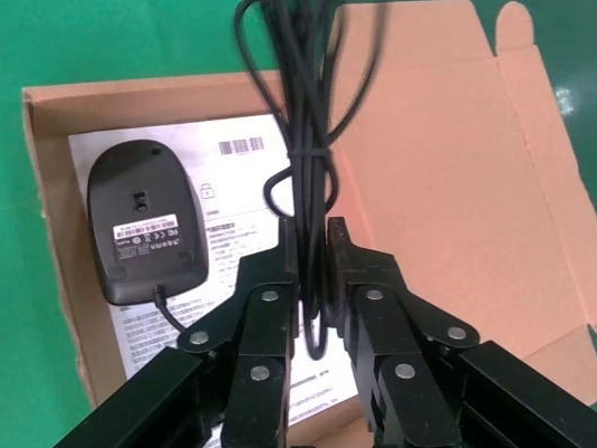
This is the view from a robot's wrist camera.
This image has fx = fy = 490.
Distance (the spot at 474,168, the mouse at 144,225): 241 millimetres.
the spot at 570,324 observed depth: 372 millimetres.
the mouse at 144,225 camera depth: 262 millimetres.
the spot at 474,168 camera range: 364 millimetres.
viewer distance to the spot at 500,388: 87 millimetres.
